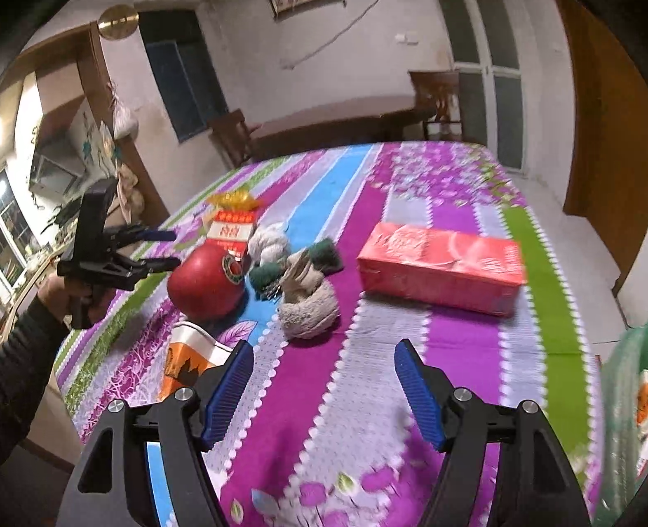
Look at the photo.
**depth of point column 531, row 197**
149.6 cm.

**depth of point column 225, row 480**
10.7 cm.

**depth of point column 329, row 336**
18.8 cm.

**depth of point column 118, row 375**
19.8 cm.

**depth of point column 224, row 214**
30.7 cm.

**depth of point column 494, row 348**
14.0 cm.

